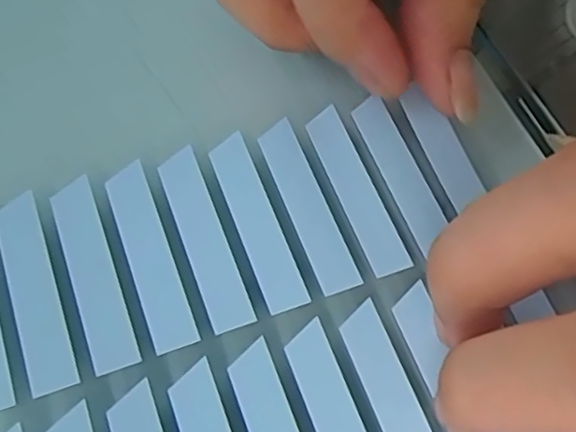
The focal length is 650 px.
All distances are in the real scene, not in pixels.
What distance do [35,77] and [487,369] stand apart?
0.60m

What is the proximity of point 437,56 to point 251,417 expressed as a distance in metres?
0.09

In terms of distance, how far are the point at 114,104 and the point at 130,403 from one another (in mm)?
578

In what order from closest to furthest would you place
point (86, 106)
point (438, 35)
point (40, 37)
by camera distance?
1. point (438, 35)
2. point (40, 37)
3. point (86, 106)

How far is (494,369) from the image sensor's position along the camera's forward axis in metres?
0.09

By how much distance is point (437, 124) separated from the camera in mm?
151

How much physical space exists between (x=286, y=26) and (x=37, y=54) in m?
0.50

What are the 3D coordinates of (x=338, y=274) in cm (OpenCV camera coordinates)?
(1.1, 1.2, 13.5)

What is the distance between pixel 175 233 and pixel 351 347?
4.4 centimetres

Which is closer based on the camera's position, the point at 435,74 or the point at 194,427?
the point at 194,427

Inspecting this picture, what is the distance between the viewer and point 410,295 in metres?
0.13

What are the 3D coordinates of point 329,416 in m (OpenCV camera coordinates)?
(0.008, 0.038, 0.123)

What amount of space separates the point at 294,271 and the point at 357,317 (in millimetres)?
16

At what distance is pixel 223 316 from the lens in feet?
0.42

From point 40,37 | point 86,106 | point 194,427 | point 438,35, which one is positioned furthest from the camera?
point 86,106

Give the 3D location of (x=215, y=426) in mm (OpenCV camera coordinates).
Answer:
(-13, 39, 120)

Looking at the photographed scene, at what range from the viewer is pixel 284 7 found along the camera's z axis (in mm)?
144

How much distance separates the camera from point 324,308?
131mm

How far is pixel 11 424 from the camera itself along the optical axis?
116mm

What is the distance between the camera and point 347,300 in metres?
0.13

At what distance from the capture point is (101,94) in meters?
0.64

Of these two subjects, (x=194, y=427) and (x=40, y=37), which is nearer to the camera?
(x=194, y=427)
